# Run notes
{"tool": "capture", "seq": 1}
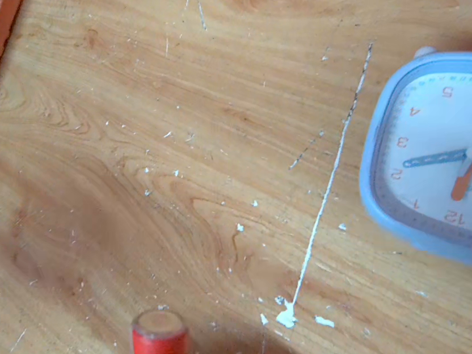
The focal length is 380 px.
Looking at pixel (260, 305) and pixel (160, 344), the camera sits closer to pixel (160, 344).
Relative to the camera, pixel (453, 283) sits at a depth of 0.227 meters.
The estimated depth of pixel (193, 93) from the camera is 0.308 meters.
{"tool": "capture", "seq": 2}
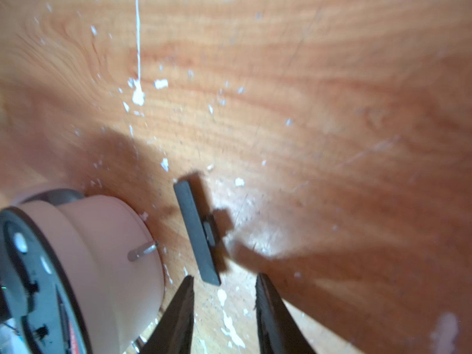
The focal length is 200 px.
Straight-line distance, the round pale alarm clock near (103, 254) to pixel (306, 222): 0.107 meters.
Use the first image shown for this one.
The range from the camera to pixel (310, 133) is 0.271 meters.
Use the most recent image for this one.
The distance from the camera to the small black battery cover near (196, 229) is 0.109 meters.
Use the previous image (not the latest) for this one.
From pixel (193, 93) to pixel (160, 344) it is 0.249 meters.
